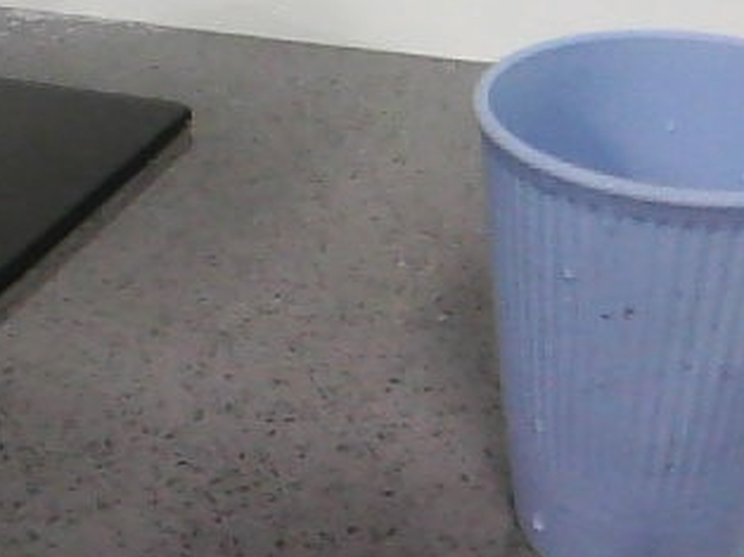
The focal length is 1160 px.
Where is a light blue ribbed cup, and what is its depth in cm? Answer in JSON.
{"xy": [690, 309], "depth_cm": 19.9}
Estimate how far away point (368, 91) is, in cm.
49.9
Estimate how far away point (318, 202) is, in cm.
41.7
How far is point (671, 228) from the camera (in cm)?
19.0
